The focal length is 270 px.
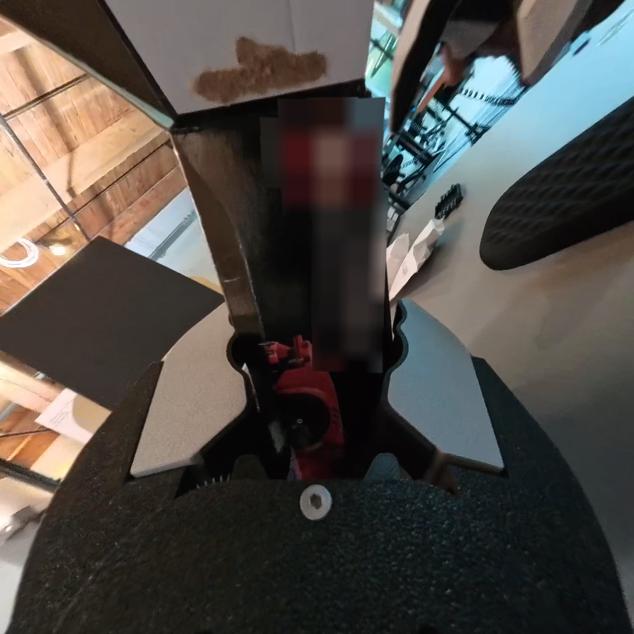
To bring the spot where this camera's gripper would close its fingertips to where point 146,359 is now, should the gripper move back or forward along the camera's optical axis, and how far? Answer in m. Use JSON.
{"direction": "forward", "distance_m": 0.357}

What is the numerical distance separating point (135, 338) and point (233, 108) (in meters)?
0.567

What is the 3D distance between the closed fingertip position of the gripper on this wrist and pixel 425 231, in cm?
33.1

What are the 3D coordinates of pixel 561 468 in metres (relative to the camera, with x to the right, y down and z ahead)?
(0.053, 0.033, 0.058)

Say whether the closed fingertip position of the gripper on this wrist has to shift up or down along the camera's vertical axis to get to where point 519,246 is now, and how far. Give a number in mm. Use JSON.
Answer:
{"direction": "up", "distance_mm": 53}

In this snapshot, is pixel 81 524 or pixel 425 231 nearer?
pixel 81 524

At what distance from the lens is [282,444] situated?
3.86 inches

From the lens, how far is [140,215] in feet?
13.623

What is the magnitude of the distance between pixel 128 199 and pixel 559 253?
16.753 ft

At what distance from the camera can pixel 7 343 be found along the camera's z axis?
0.482 metres

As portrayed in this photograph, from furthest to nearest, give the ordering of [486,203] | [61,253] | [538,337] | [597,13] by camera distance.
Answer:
[61,253] > [486,203] > [538,337] > [597,13]

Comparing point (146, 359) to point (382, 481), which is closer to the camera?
point (382, 481)

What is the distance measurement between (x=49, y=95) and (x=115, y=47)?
3.694 meters

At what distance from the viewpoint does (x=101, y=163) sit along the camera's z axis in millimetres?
2894

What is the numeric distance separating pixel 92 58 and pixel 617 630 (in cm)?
13.0

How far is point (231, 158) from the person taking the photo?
2.74 inches

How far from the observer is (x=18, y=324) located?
1.638 ft

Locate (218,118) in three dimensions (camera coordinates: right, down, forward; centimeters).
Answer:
(-2.4, -4.9, 6.5)

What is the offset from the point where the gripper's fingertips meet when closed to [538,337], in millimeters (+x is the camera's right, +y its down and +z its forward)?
(157, 23, 44)

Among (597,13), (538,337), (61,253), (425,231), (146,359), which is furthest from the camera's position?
(61,253)

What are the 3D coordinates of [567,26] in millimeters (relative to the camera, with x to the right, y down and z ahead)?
(91, -105, 96)

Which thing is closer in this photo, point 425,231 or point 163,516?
point 163,516

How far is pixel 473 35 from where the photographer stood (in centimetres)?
16.1

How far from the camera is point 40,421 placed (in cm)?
224.2

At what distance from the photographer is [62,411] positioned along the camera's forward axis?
2.274m

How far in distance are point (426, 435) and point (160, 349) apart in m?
0.557

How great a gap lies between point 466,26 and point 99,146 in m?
4.096
